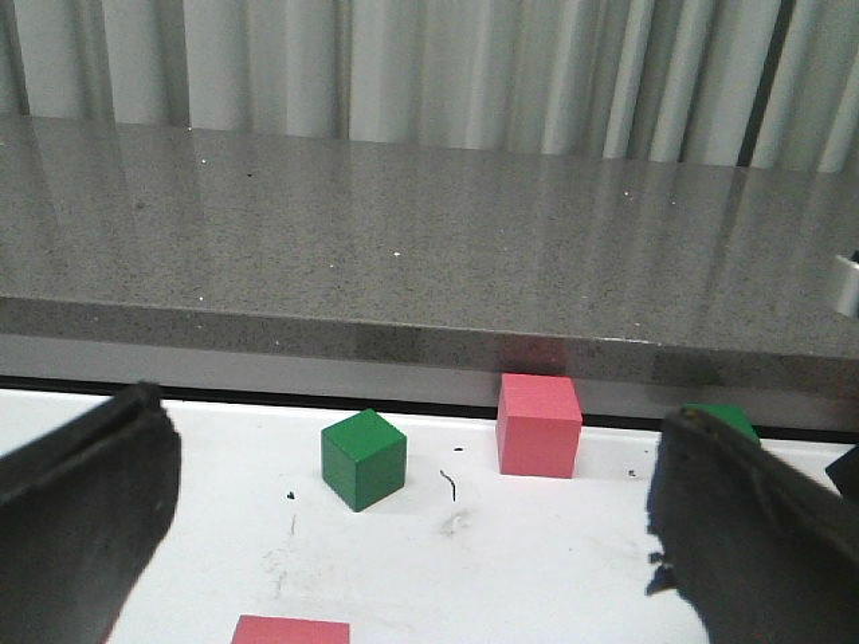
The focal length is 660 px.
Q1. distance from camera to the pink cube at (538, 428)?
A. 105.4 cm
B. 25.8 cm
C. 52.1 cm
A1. C

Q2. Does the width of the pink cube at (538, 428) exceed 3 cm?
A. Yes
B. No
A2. A

